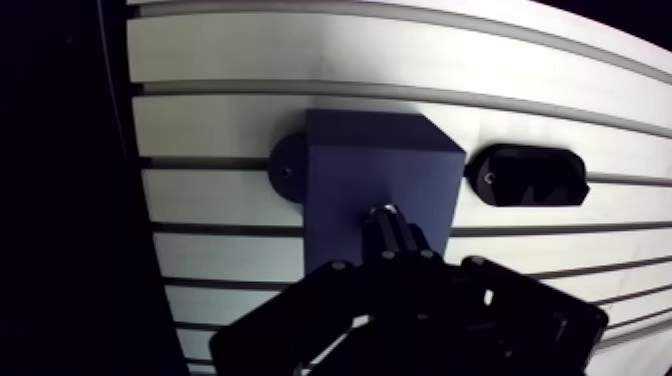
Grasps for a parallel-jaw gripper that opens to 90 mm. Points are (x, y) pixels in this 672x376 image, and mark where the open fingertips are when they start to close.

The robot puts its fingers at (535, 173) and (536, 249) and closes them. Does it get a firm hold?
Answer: No

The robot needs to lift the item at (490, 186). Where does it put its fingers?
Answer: [[535, 133], [539, 210]]

